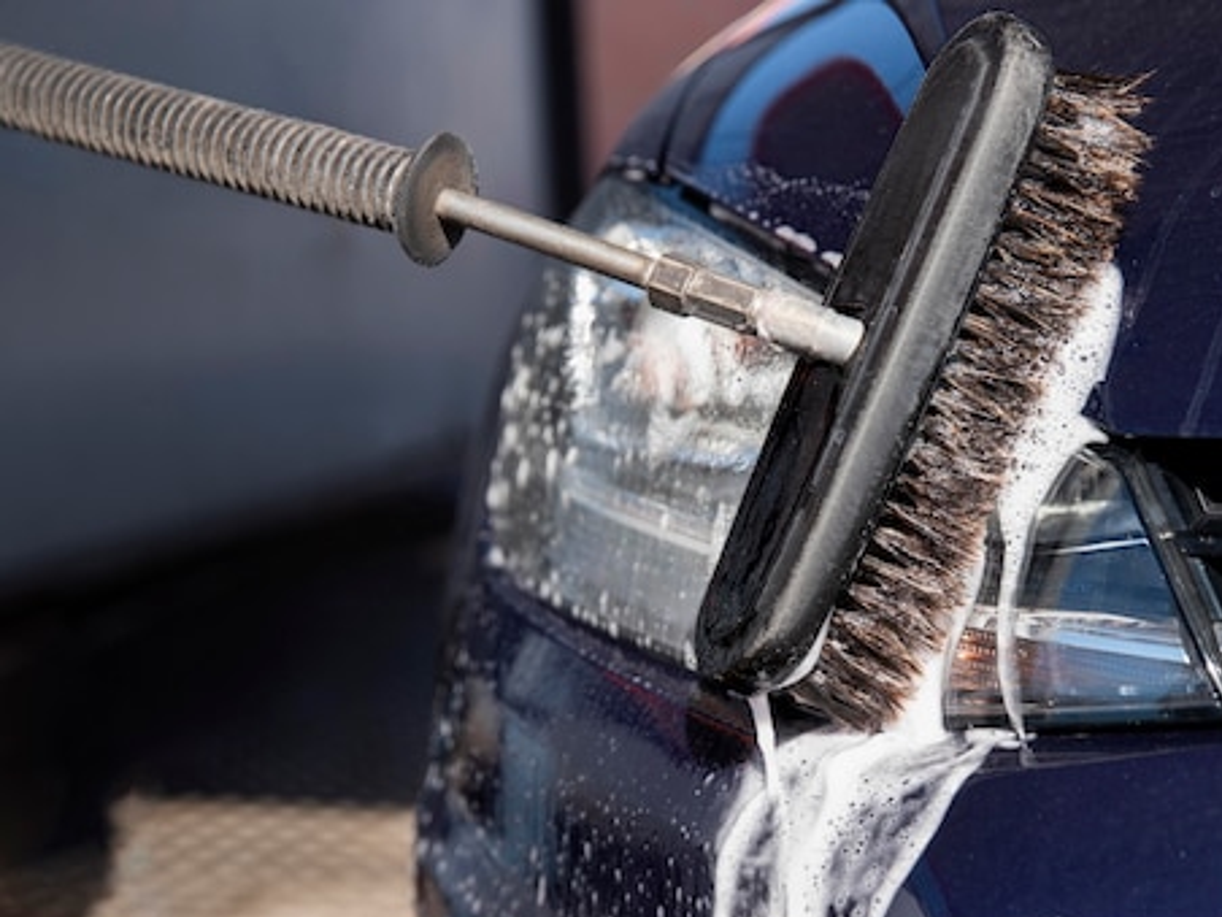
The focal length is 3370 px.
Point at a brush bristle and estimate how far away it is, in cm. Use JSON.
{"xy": [982, 401], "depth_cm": 130.3}
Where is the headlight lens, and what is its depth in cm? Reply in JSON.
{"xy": [693, 447], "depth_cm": 146.1}
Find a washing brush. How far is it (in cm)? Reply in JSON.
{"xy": [923, 377], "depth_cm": 127.9}
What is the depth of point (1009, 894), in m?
1.233
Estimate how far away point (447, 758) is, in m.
1.565
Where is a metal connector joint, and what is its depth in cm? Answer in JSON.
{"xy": [752, 309], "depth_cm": 132.8}
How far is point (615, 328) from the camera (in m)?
1.552
